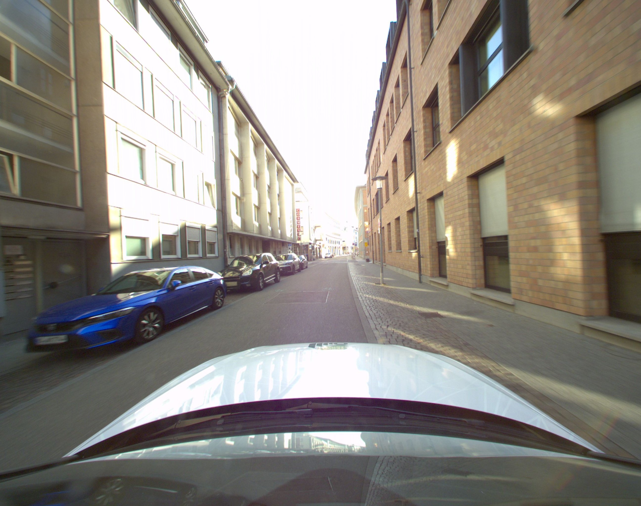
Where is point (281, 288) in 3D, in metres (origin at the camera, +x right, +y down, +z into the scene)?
(-1.95, 1.64, 10.80)

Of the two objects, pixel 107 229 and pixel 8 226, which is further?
pixel 107 229

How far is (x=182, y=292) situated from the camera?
18.7ft

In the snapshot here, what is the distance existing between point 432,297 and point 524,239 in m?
3.17

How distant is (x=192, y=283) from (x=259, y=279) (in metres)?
4.25

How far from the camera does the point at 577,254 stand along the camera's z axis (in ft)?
12.7

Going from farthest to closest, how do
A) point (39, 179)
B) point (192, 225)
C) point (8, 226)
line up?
point (192, 225), point (39, 179), point (8, 226)

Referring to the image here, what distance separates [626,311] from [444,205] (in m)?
5.30

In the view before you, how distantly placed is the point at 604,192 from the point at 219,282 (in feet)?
28.7

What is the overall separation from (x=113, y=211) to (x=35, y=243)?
73.2 inches

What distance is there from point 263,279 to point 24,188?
736cm

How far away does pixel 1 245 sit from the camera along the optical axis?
4886mm

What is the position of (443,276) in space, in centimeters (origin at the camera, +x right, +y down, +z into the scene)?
(470, 98, 953)

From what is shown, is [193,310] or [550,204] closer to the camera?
[550,204]

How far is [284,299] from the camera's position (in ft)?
26.8

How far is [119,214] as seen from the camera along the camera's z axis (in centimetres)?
762

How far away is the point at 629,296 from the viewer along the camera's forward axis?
374 cm

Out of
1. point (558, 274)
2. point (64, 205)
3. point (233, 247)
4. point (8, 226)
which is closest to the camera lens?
point (558, 274)

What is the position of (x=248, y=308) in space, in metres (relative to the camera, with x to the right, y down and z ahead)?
(-2.22, 1.64, 6.95)

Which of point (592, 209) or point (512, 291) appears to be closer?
point (592, 209)

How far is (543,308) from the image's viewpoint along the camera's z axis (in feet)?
14.9

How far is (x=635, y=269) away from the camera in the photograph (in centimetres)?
361

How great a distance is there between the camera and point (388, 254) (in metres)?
18.8
